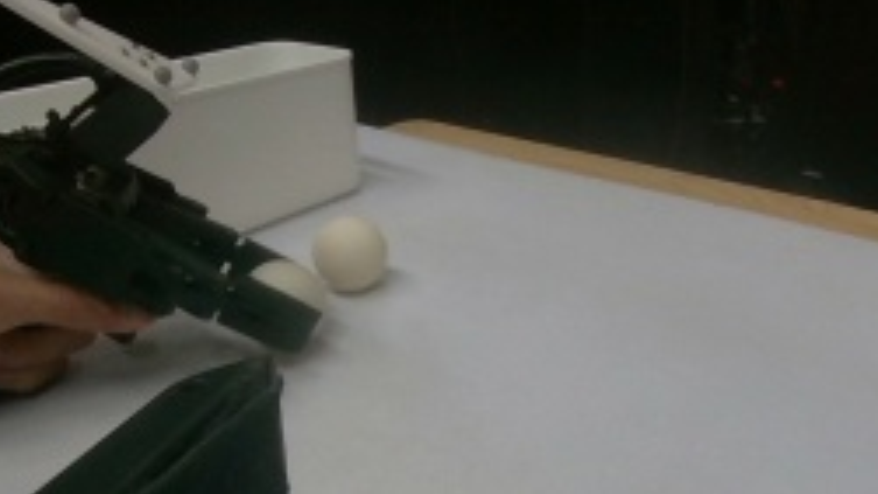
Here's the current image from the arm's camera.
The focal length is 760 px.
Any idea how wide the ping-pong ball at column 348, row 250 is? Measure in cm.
3.8 cm
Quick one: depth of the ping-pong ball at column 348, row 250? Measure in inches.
15.6 in
